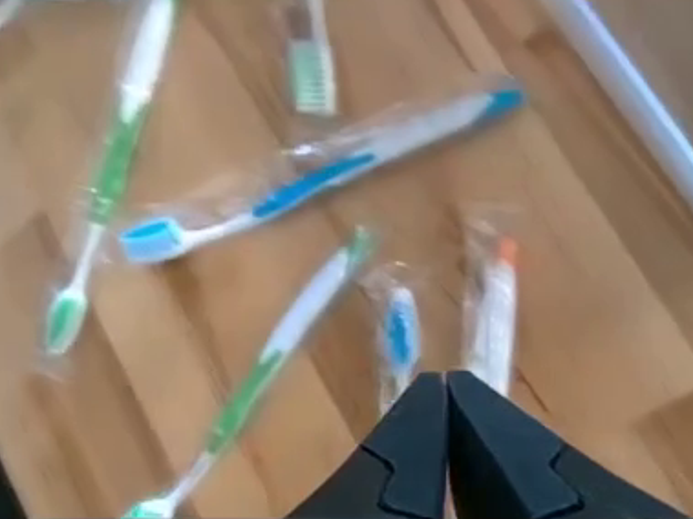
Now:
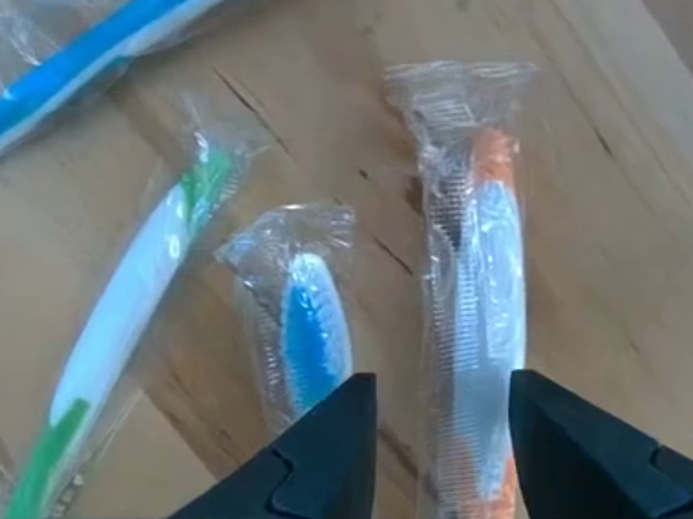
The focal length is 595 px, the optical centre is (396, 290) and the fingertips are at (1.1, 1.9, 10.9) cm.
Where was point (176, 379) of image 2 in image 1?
[325, 346]
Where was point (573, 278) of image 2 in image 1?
[540, 314]
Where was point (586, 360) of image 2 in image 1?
[542, 359]
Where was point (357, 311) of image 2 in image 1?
[425, 319]
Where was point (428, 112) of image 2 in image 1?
[473, 225]
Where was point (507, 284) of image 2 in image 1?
[503, 311]
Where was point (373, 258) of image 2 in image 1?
[438, 293]
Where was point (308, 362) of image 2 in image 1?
[396, 341]
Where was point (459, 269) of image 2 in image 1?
[479, 301]
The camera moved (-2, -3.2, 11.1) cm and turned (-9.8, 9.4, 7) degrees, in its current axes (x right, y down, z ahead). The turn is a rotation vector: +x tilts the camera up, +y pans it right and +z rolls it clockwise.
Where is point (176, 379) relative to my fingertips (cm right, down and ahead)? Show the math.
Same point in image 1: (325, 346)
Lens distortion: small
With the camera's turn undone = (325, 346) rotated by (9.8, -9.4, -7) degrees = (225, 259)
Shift in y = 259 - 379 = -120 px
Pixels from centre = 259 - 290 = -31 px
Depth = (focal length * move down - pixels from centre * move ahead) / shift = (595 * (-3.2) - (-31) * 11.1) / (-120) = (-1904 - (-344.1)) / (-120) = -1559.9 / (-120) = 13.0 cm
Right of the camera = (x - centre x) * depth / focal length = (176 - 396) * 13.0 / 595 = -4.8 cm
Down from the camera = (y - centre y) * depth / focal length = (379 - 290) * 13.0 / 595 = 1.9 cm
Offset = (right, down, depth) - fingertips = (-4.8, 1.9, 13.0) - (1.1, 1.9, 10.9) = (-5.9, 0.0, 2.1) cm
Between the fingers? no
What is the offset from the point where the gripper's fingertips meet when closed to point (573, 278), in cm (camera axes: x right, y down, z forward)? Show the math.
Same point in image 1: (540, 314)
Lens distortion: small
With the camera's turn undone = (540, 314) rotated by (9.8, -9.4, -7) degrees = (436, 201)
Shift in x = 436 - 573 = -137 px
Pixels from centre = 436 - 396 = 40 px
Depth = (focal length * move right - pixels from centre * move ahead) / shift = (595 * (-2) - 40 * 11.1) / (-137) = (-1190 - 444) / (-137) = -1634 / (-137) = 11.9 cm
Right of the camera = (x - centre x) * depth / focal length = (573 - 396) * 11.9 / 595 = 3.5 cm
Down from the camera = (y - centre y) * depth / focal length = (278 - 290) * 11.9 / 595 = -0.2 cm
Offset = (right, down, depth) - fingertips = (3.5, -0.2, 11.9) - (1.1, 1.9, 10.9) = (2.4, -2.1, 1.0) cm
Between the fingers? no
